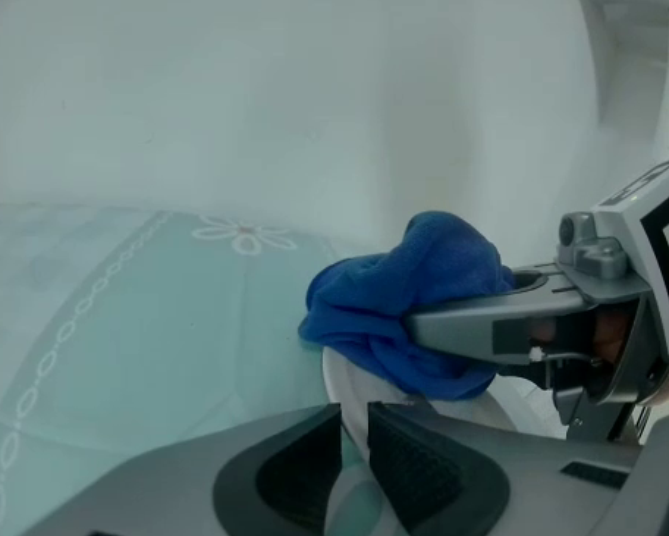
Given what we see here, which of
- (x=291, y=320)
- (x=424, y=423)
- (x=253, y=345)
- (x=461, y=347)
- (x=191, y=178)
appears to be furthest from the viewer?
(x=191, y=178)

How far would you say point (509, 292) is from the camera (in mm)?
100

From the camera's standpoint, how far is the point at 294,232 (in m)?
0.396

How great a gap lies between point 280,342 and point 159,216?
0.930 ft

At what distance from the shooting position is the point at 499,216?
0.541 m

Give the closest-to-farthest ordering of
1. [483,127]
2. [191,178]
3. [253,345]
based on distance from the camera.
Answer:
[253,345], [191,178], [483,127]

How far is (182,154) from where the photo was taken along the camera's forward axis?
11.69 inches

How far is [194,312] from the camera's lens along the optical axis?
161 mm

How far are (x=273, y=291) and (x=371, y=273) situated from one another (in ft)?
0.415

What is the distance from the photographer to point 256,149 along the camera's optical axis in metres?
0.330

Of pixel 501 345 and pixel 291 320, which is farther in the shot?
pixel 291 320

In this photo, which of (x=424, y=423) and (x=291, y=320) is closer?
(x=424, y=423)

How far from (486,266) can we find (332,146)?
13.18 inches

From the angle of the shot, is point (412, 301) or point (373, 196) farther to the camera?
point (373, 196)

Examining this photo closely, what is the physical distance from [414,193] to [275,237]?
29.8cm

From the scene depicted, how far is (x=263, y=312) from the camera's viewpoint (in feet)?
0.620

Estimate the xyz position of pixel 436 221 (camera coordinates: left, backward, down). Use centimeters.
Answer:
(-5.9, -12.1, -2.9)

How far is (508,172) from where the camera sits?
18.72 inches

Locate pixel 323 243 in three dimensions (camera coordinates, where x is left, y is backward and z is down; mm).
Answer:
(20, -394, -44)

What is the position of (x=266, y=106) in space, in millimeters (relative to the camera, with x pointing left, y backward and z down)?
(108, -305, -250)

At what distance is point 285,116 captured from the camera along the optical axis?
320mm

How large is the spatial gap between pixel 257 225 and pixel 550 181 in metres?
0.889

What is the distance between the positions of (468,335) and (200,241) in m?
0.297
